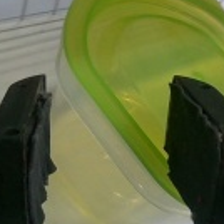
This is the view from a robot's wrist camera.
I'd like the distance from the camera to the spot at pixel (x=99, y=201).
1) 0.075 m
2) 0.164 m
2

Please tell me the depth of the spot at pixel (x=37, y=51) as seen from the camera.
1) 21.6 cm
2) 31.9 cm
1

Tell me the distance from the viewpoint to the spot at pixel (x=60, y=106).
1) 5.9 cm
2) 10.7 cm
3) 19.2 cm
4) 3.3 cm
3

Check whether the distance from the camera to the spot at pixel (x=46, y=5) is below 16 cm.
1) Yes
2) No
2

